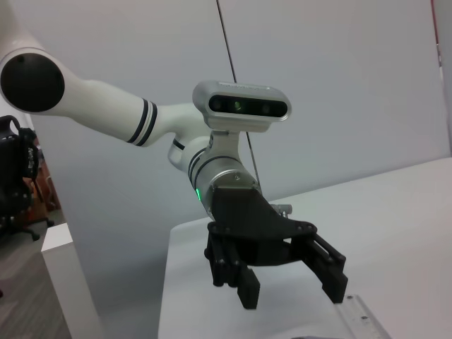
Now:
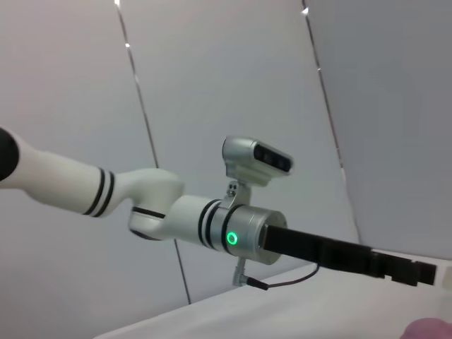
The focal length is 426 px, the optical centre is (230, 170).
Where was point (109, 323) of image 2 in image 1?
[186, 214]
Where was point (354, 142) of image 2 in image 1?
out of view
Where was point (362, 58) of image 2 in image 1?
out of view
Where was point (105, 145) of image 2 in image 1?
[178, 41]
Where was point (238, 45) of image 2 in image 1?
out of view
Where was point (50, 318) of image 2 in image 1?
[135, 207]
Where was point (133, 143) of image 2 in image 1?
[206, 39]
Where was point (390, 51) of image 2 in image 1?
out of view
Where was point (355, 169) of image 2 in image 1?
out of view
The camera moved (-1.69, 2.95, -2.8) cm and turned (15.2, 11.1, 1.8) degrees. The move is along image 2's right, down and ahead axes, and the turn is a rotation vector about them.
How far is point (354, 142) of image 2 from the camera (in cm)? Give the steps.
Same point in image 1: out of view, so can't triangulate
Estimated depth ~ 90.7 cm
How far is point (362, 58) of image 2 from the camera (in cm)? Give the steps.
Same point in image 1: out of view, so can't triangulate
Estimated depth ~ 82.4 cm
